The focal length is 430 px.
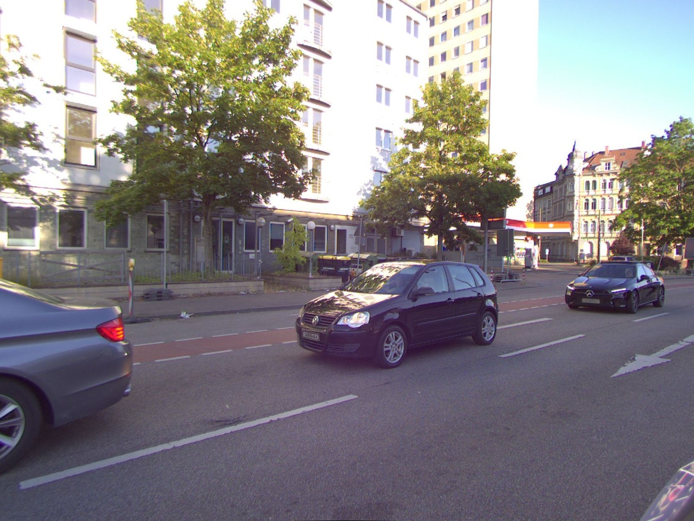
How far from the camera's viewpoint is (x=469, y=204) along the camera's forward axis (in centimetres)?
2258

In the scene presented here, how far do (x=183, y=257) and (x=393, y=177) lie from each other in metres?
12.5

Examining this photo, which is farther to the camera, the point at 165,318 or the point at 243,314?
the point at 243,314

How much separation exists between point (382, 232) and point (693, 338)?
1678 centimetres

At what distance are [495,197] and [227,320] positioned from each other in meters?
16.0

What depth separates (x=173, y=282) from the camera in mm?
14101

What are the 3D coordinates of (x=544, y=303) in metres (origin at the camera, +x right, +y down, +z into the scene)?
(6.39, 1.35, 13.95)

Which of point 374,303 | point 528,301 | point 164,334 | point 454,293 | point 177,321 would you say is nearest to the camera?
point 374,303

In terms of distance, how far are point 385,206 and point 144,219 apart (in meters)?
12.1

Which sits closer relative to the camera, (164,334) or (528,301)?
(164,334)

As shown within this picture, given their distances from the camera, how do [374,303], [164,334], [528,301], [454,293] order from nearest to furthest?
[374,303] → [454,293] → [164,334] → [528,301]

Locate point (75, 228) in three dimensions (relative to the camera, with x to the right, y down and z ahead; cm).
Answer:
(-1081, -123, 1711)

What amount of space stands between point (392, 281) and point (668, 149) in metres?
55.2

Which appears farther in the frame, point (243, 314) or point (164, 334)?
point (243, 314)

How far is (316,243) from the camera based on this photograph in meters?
25.5

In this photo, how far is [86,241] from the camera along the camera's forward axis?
57.0 feet

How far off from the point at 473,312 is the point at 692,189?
201ft

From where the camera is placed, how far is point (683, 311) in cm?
1188

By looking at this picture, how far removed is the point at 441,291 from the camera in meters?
6.70

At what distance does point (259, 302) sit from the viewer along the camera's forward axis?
44.1 feet

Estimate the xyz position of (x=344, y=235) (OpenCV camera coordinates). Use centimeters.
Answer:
(-14, -150, 2736)

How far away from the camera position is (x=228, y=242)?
23.2m

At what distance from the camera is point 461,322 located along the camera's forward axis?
7046 millimetres
